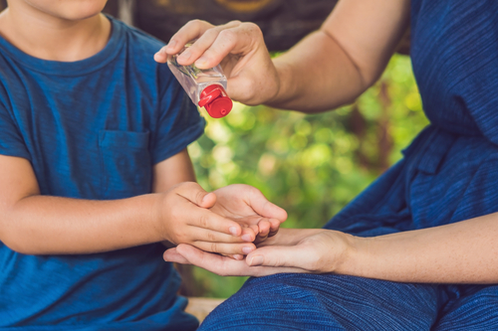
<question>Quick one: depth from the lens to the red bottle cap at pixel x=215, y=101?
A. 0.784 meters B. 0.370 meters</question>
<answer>A</answer>
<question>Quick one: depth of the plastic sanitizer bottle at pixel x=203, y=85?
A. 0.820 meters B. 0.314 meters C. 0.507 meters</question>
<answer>A</answer>
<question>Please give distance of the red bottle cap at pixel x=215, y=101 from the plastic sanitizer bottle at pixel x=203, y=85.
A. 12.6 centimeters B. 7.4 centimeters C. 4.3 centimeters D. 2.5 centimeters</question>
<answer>C</answer>
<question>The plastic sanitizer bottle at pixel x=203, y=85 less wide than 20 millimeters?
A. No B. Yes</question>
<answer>A</answer>
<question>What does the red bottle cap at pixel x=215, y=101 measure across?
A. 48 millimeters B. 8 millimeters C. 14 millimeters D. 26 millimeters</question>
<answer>D</answer>
